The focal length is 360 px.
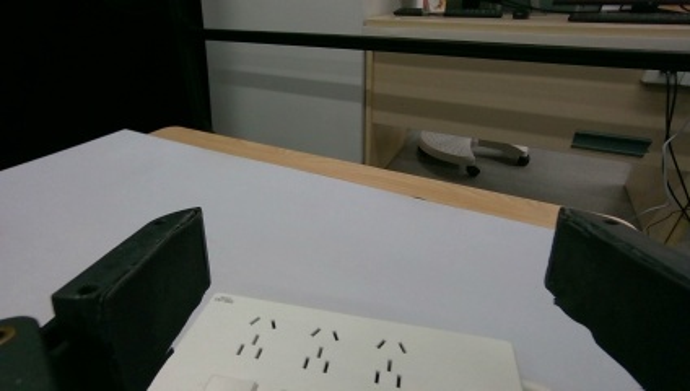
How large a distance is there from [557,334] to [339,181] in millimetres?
292

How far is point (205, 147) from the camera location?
61.3 centimetres

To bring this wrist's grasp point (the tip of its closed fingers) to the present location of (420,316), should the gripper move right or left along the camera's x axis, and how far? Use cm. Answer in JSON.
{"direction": "right", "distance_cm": 5.1}

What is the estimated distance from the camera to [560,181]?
1.722 m

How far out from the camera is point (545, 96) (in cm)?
123.4

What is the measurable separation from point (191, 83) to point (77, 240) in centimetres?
121.5

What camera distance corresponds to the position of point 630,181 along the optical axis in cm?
163.6

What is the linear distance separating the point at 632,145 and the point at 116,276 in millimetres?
1512

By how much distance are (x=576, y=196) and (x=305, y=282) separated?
67.12 inches

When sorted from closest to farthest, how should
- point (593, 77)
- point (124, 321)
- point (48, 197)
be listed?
point (124, 321)
point (48, 197)
point (593, 77)

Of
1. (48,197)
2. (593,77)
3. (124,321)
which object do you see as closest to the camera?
(124,321)

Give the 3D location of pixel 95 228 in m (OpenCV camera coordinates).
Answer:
(-0.269, 0.036, 0.379)

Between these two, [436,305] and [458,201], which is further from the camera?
[458,201]

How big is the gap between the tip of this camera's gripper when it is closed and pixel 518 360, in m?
0.201

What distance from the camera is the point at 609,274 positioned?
72mm

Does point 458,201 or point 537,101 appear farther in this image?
point 537,101

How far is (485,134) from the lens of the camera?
1.382 meters

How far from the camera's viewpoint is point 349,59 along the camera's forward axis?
143.1cm

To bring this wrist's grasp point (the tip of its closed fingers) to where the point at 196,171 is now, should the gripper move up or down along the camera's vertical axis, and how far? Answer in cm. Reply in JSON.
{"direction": "up", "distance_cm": 3.9}

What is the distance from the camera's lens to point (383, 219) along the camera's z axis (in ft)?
1.287

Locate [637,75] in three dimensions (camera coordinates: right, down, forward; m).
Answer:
(0.911, -0.371, 1.092)

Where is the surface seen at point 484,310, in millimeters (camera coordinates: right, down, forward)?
(111, 91, 280)

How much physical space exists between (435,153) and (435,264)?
1599 millimetres

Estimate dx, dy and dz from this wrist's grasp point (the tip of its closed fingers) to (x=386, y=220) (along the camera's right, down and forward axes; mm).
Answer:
(37, 22, 278)

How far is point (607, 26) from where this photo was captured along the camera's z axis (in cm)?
108.2

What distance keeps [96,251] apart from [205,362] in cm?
20.9

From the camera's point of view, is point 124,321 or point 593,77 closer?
point 124,321
